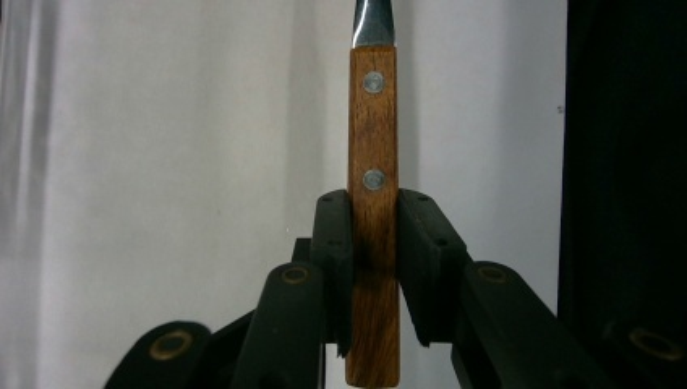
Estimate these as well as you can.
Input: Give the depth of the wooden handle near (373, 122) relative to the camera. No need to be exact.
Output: 0.08 m.
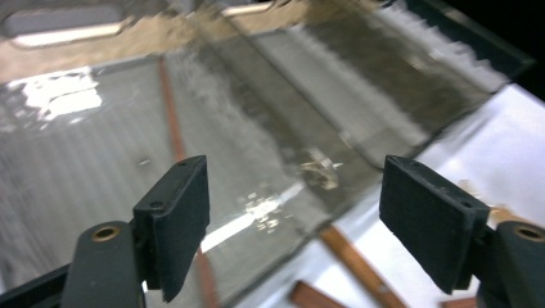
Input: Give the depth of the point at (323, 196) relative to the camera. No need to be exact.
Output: 0.24 m.
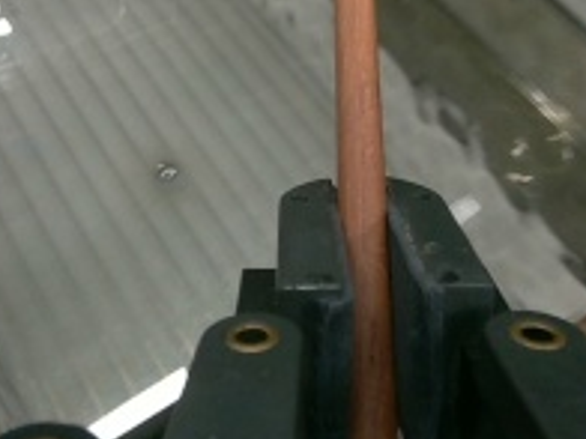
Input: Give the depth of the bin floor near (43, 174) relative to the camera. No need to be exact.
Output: 0.23 m.
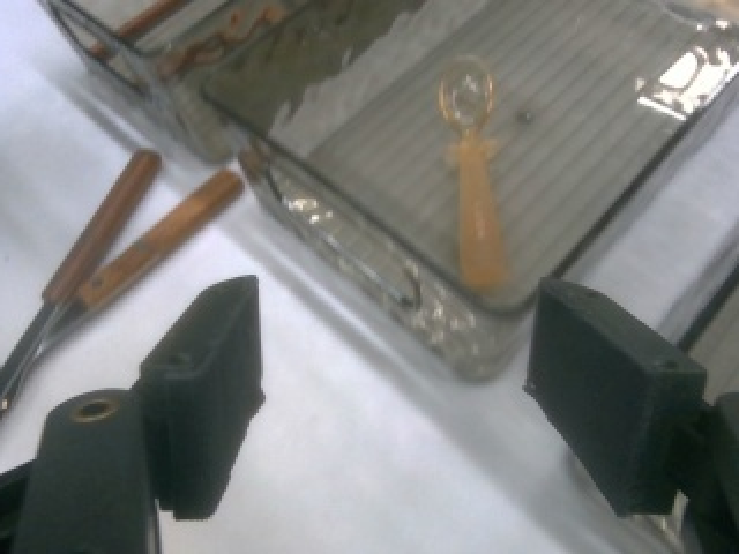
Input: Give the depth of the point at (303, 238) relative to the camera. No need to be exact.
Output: 0.24 m.
